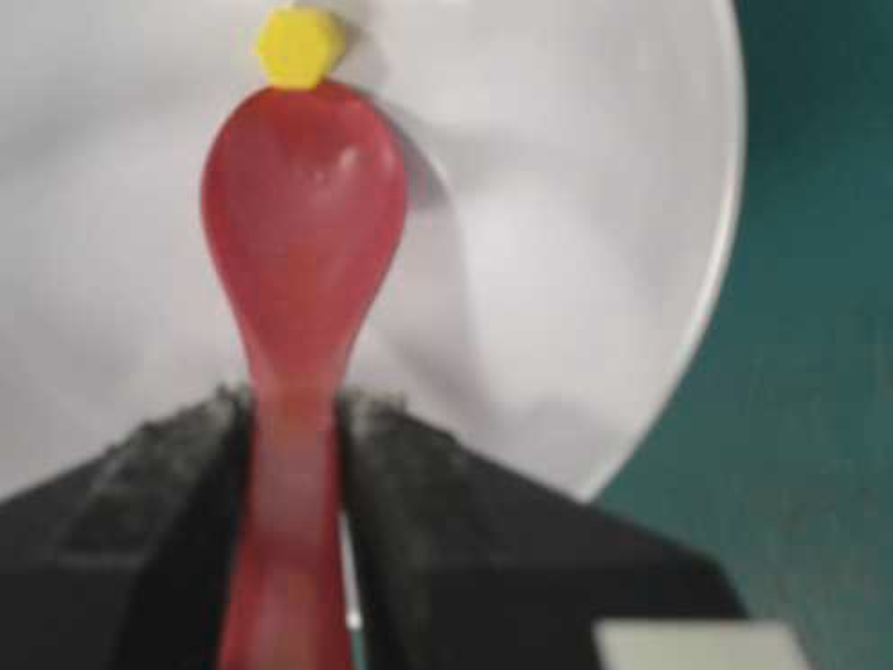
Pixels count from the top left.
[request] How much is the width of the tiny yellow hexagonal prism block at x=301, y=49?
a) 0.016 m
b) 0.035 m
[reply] a
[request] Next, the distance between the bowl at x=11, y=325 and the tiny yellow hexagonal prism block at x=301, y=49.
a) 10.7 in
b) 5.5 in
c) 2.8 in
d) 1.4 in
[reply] c
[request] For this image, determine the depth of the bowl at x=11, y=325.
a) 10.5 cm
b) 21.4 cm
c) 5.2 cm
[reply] b
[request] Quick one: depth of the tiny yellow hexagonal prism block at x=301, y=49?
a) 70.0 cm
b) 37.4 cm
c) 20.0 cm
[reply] c
